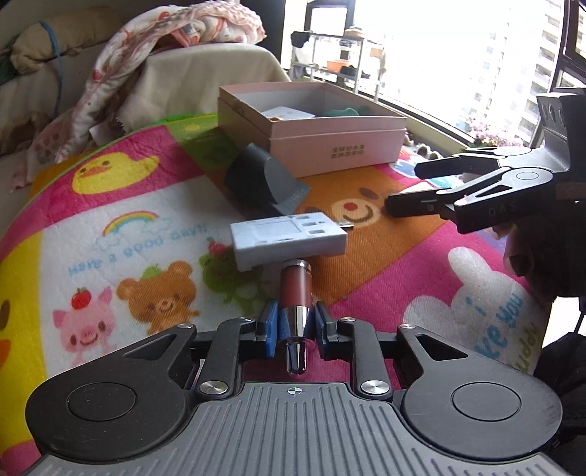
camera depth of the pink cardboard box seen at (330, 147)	28.4 centimetres
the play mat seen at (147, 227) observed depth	21.3 centimetres
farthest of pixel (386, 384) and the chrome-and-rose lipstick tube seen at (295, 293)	the chrome-and-rose lipstick tube seen at (295, 293)
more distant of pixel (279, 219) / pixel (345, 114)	pixel (345, 114)
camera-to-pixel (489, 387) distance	5.0 centimetres
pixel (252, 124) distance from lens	27.1 centimetres
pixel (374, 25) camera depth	191.4 centimetres
